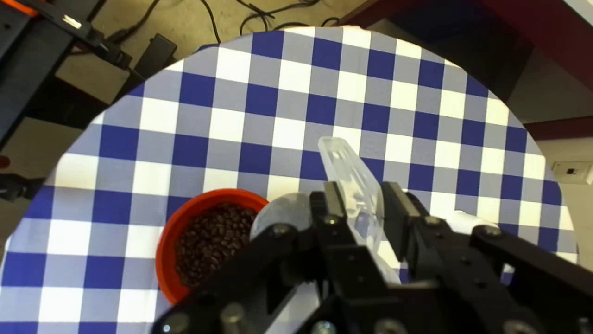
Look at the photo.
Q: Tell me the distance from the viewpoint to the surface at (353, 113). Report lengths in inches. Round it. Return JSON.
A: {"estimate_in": 20}
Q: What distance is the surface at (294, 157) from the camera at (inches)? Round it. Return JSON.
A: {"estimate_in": 19}
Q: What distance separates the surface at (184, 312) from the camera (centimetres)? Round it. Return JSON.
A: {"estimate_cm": 9}
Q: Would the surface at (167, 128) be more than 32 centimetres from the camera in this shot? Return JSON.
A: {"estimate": true}
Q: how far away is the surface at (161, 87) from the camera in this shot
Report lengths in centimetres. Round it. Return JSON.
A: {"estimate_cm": 44}
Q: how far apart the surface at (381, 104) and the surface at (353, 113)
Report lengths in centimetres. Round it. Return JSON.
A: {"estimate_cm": 5}
